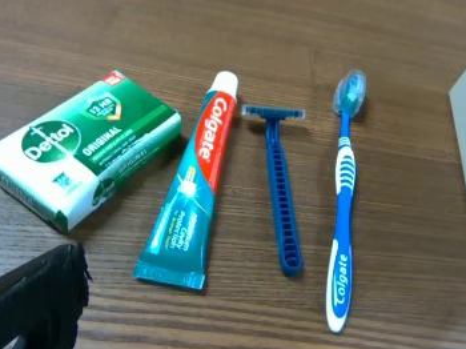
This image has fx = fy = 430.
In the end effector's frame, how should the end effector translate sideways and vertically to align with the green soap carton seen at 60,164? Left: 4.6in, then down: 1.8in
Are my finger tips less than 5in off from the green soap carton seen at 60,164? No
